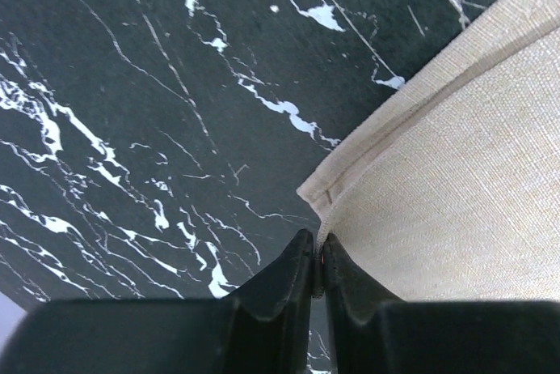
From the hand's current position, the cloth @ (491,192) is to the right.
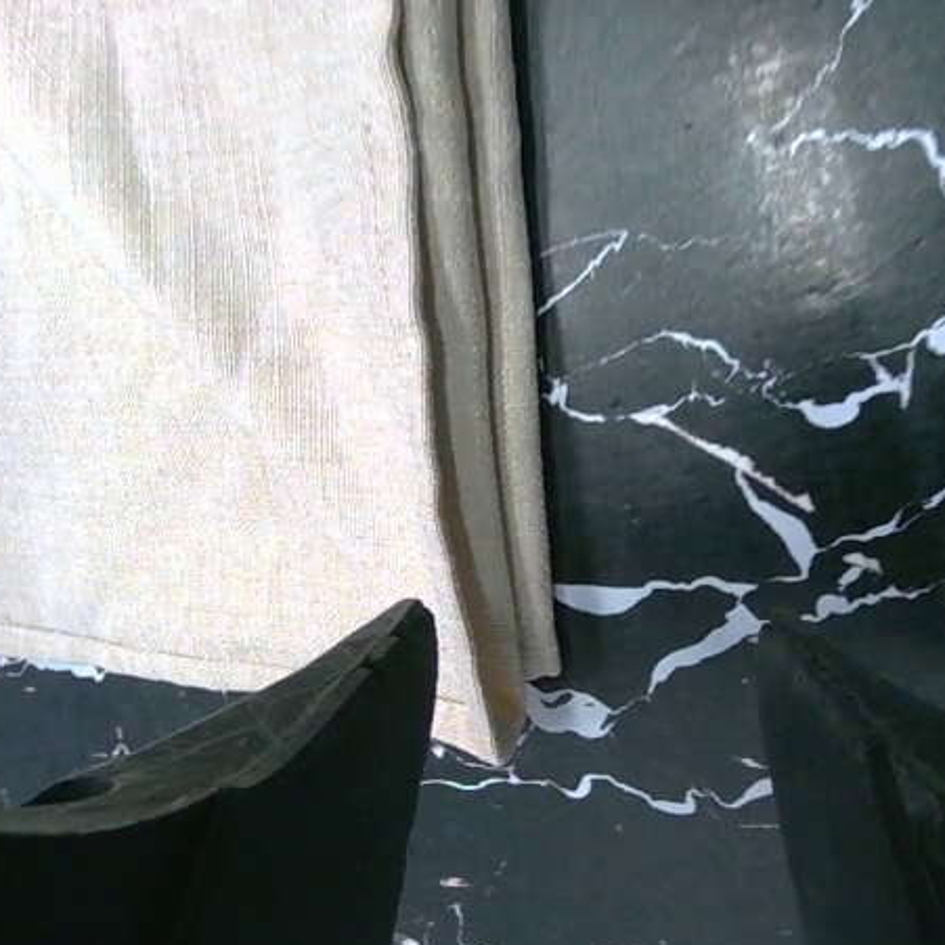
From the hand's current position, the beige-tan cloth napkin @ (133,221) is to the left.
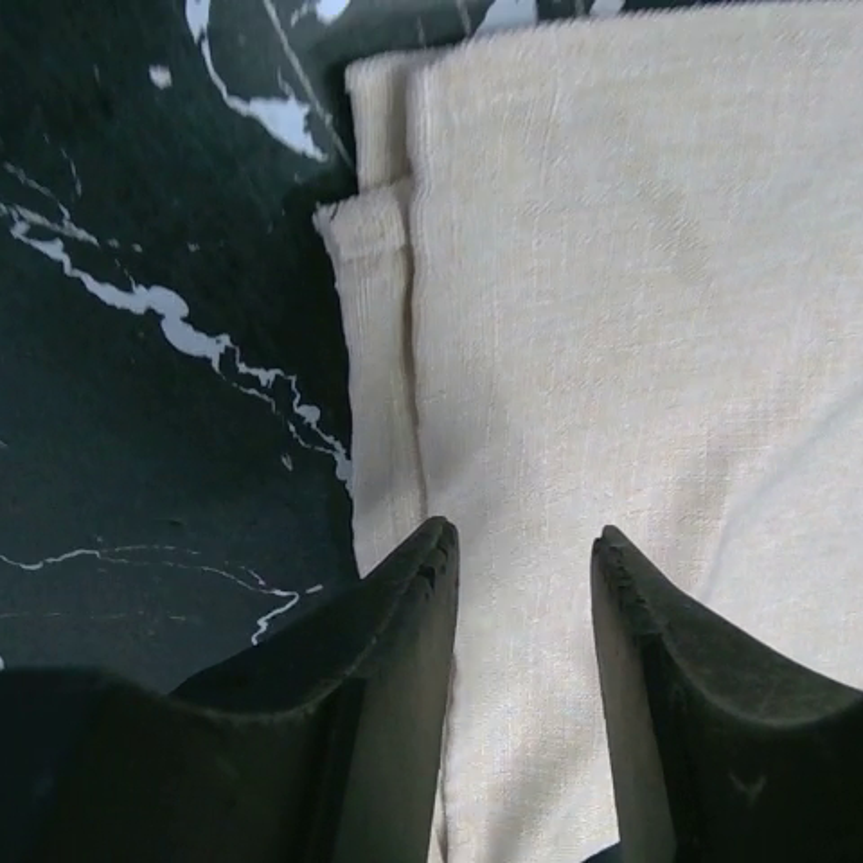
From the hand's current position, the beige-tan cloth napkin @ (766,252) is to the right.
